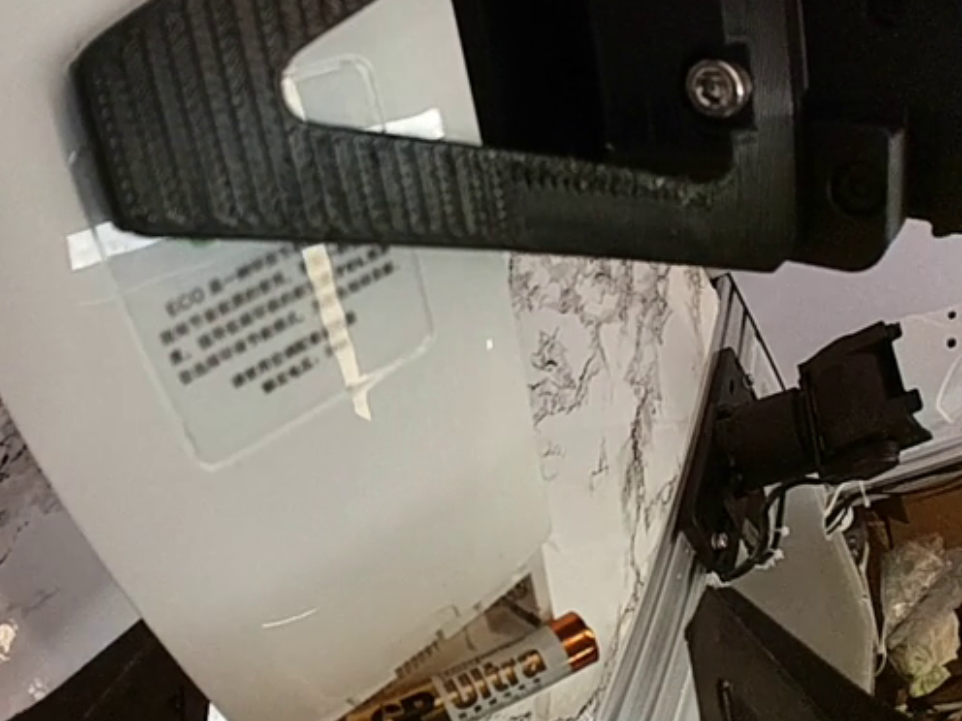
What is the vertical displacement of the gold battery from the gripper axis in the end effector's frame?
0.3 in down
